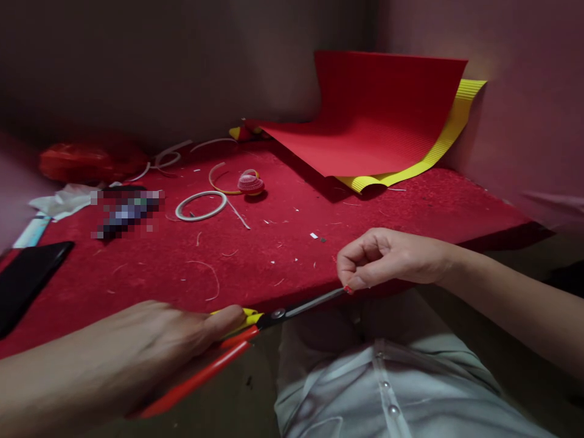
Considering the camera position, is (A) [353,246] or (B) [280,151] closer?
(A) [353,246]

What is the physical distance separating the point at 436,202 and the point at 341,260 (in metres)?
0.21

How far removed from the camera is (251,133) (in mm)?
520

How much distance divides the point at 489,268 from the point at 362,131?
1.400 feet

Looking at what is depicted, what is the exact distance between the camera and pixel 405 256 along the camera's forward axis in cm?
13.4

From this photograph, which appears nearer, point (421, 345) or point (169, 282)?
point (169, 282)

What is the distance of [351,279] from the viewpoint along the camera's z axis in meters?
0.16

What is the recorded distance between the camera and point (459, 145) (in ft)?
0.86

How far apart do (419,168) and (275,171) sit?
27.7 centimetres

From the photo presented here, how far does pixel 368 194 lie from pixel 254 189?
193 mm

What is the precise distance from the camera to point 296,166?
15.84 inches

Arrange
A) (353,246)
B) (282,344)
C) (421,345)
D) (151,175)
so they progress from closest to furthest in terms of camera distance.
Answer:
(353,246) < (421,345) < (282,344) < (151,175)

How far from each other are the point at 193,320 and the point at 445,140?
0.43 meters

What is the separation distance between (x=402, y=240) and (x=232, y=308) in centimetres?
15.8

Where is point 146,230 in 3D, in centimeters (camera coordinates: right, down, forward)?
(-23.4, 2.6, 36.9)

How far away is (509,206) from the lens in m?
0.22

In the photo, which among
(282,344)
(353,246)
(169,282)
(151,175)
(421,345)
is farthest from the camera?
(151,175)

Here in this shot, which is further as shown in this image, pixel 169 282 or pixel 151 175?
pixel 151 175

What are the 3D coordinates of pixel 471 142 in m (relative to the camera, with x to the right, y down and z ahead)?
(0.271, -0.155, 0.248)

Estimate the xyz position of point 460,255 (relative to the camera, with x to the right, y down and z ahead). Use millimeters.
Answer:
(139, 41, 137)

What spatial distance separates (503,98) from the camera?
19.2 cm

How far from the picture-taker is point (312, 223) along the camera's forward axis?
29.0cm

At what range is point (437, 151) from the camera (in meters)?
0.29
